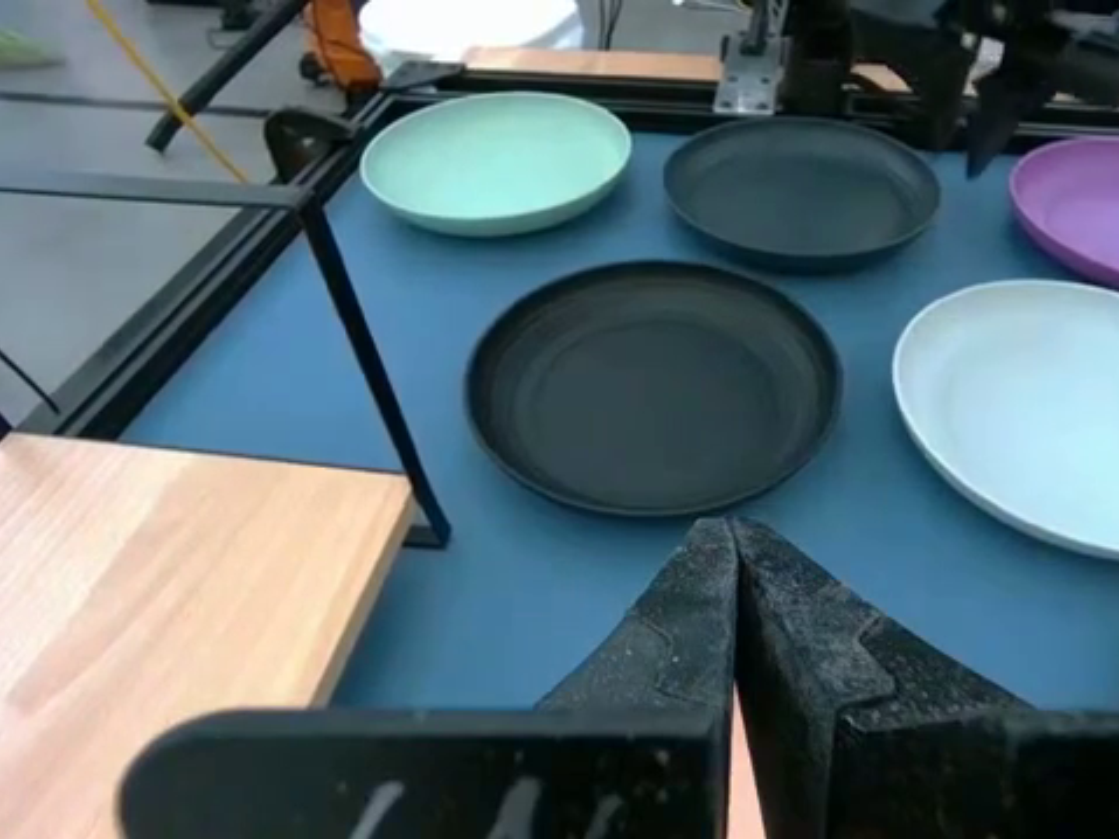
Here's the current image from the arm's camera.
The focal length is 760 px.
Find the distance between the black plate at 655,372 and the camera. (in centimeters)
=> 42.3 cm.
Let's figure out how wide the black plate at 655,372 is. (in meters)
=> 0.192 m.
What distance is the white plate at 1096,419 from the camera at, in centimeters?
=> 39.5 cm.
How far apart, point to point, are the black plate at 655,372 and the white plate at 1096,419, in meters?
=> 0.236 m.
